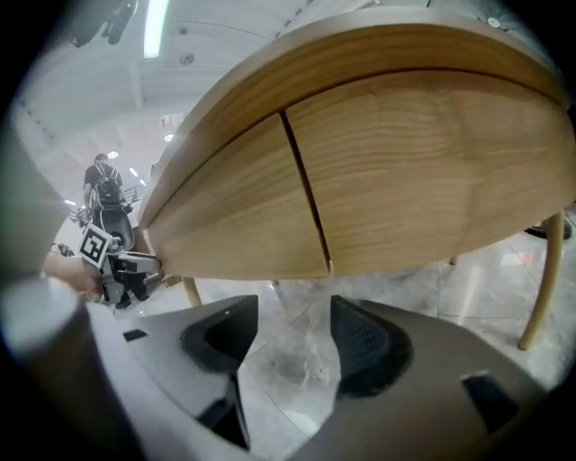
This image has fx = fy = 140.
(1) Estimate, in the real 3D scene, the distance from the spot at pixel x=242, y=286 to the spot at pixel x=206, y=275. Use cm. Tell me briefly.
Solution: Looks like 66.9 cm.
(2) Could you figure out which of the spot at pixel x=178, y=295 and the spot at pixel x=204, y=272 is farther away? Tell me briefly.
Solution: The farther one is the spot at pixel x=178, y=295.
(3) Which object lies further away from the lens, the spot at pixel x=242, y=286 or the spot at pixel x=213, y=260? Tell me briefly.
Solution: The spot at pixel x=242, y=286 is the farther one.
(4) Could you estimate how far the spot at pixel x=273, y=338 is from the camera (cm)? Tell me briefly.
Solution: Somewhere near 36.8 cm.
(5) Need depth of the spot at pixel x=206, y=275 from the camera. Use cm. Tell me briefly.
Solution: The camera is 16.8 cm from the spot at pixel x=206, y=275.
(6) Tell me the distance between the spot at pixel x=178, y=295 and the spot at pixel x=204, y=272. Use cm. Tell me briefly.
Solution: Somewhere around 115.2 cm.
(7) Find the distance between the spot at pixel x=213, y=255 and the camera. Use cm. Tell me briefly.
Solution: It's about 14.7 cm away.
